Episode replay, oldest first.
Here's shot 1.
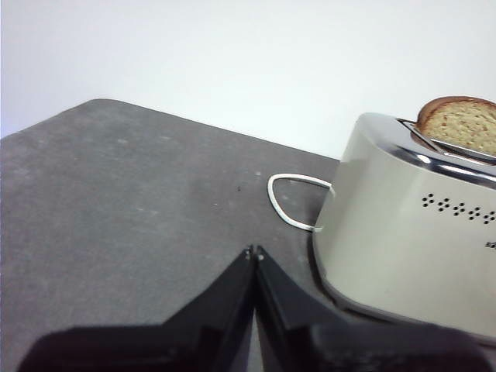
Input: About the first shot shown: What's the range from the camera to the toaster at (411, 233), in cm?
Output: 30.7 cm.
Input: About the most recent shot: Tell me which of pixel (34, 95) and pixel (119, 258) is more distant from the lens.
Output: Pixel (34, 95).
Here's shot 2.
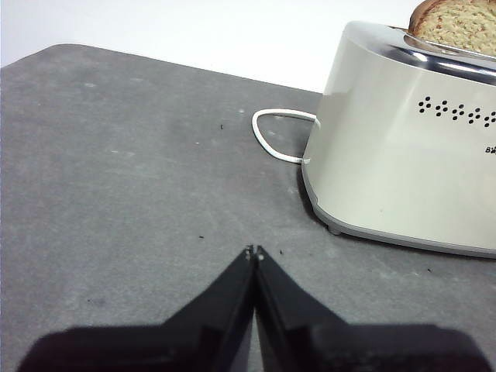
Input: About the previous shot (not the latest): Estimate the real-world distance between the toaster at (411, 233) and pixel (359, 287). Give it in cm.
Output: 7.5 cm.
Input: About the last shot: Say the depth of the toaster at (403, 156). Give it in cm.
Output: 28.8 cm.
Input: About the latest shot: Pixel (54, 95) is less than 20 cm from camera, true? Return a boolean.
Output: False
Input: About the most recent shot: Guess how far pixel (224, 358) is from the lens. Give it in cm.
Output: 7.6 cm.
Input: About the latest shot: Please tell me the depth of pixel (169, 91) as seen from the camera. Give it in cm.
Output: 58.8 cm.
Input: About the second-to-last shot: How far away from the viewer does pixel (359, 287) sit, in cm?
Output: 34.1 cm.
